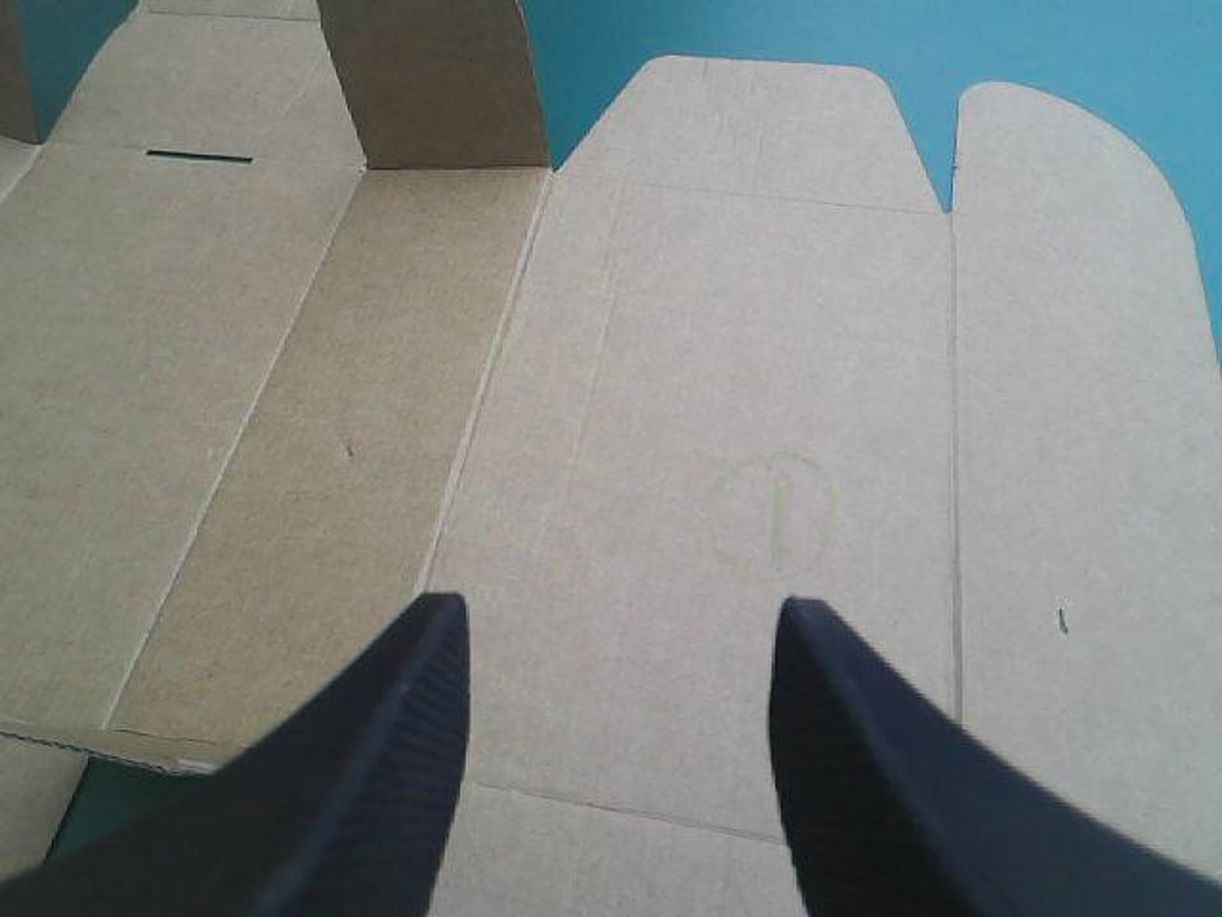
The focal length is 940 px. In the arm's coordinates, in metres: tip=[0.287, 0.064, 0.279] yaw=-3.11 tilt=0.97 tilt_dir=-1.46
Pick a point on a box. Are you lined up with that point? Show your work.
Box: at (764, 383)
Going straight down, the gripper lands at: (681, 895)
Error right in the picture ≈ 0.040 m
Error up in the picture ≈ 0.189 m
Picture right, in the arm's axes = (cos(yaw), sin(yaw)) = (cos(-3.11), sin(-3.11)) = (-1.000, -0.032)
Picture up, in the arm's axes = (-sin(yaw), cos(yaw)) = (0.032, -1.000)
Move = error right × picture right + error up × picture up = 0.040 × (-1.000, -0.032) + 0.189 × (0.032, -1.000) = (-0.034, -0.190) m
New position = tip + move = (0.287, 0.064) + (-0.034, -0.190) = (0.253, -0.126) m
Distance to move = √((-0.034)² + (-0.190)²) = 0.193 m
Lined up (within 0.02 m)? 0.193 ≥ 0.02, so no
